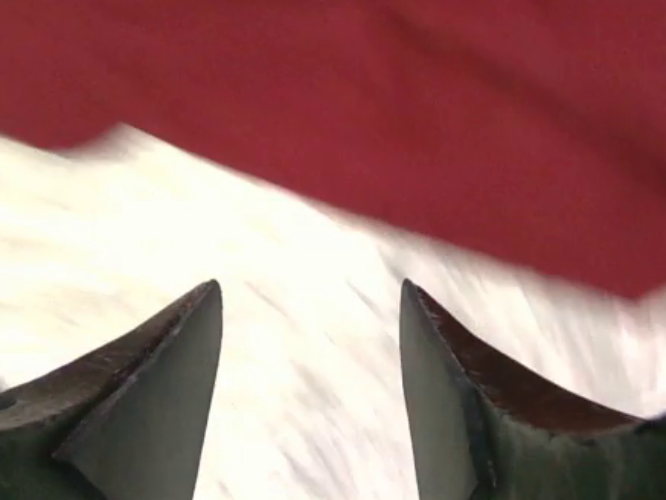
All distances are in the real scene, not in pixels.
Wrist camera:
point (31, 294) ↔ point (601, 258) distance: 0.254 meters.
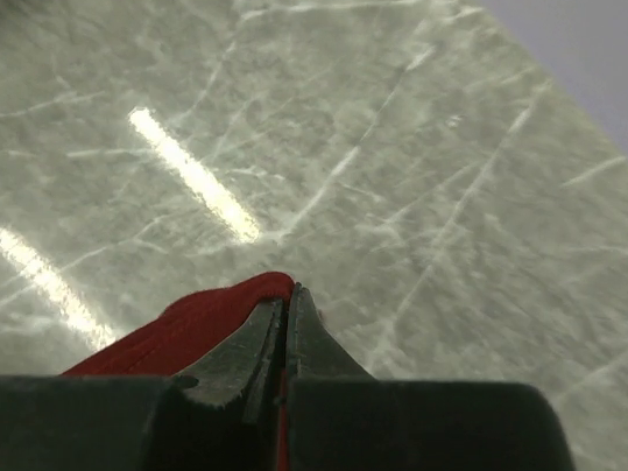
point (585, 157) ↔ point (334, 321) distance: 0.256 meters.
